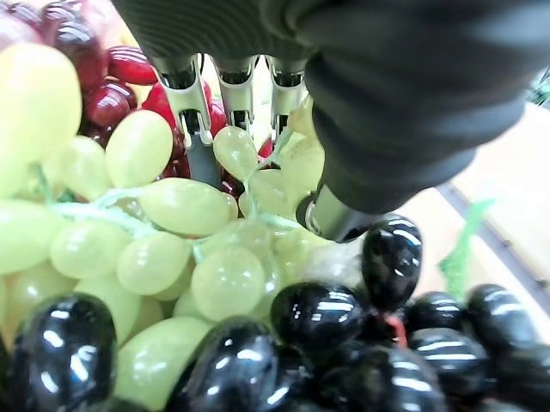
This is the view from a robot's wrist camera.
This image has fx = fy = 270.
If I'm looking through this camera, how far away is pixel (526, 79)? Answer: 0.045 m
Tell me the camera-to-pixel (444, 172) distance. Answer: 0.062 m
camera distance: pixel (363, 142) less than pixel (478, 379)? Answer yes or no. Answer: Yes
